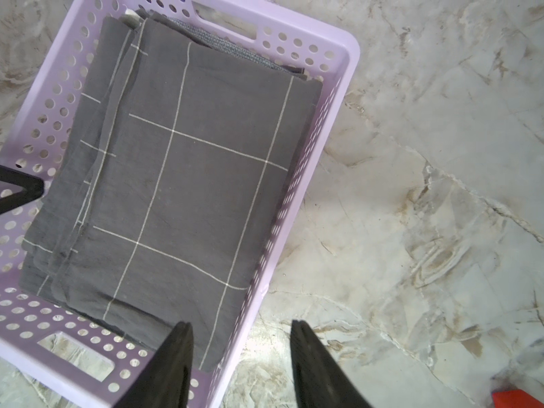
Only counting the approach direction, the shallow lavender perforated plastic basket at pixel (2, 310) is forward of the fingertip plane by 7.4cm.
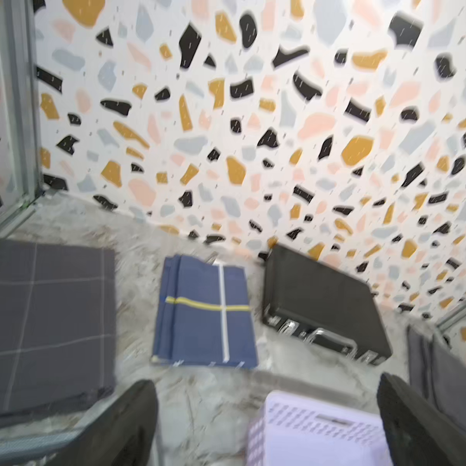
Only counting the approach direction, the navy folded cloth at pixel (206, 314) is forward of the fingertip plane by 29.7cm.
